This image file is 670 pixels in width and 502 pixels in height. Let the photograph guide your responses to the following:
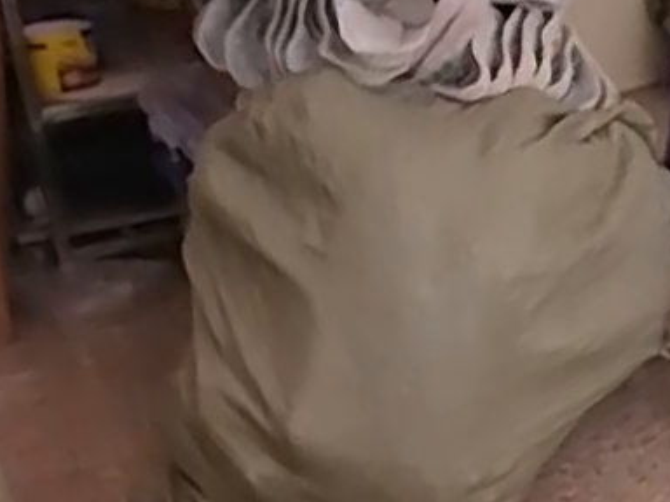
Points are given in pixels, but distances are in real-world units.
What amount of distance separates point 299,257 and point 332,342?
9.7 centimetres

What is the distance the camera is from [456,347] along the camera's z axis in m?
1.16

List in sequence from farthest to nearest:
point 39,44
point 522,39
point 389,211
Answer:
point 39,44, point 522,39, point 389,211

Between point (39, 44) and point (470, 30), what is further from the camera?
point (39, 44)

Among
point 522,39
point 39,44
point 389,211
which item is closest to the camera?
point 389,211

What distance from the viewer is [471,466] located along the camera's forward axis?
46.68 inches

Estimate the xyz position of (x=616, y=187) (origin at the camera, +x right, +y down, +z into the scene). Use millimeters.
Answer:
(327, -74, 1266)

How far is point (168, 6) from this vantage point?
5.917 ft

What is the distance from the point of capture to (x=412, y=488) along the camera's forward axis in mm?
1200

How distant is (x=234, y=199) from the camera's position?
1.21 metres

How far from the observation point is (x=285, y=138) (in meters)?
1.14

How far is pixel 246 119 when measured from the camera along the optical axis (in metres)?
1.17

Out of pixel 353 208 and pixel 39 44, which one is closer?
pixel 353 208

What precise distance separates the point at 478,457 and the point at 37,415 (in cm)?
73.5

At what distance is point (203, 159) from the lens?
4.056 feet

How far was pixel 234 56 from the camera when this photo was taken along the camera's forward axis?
4.270 feet

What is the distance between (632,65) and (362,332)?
1689mm

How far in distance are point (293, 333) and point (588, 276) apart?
1.086 ft

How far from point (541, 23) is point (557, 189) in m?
0.22

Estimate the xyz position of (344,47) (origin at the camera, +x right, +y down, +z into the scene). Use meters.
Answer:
(0.010, -0.200, 1.099)

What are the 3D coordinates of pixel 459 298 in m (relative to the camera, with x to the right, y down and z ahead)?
(0.131, 0.050, 1.161)

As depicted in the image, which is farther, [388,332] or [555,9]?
[555,9]

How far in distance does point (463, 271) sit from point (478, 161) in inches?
4.64
